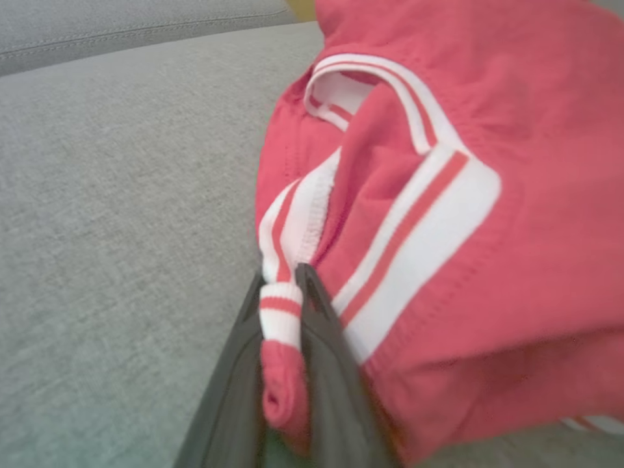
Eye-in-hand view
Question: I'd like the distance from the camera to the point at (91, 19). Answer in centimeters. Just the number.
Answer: 32.0

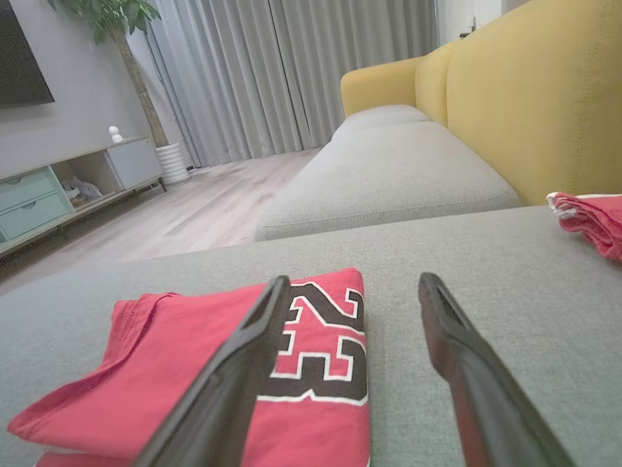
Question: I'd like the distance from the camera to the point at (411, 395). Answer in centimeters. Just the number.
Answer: 18.3

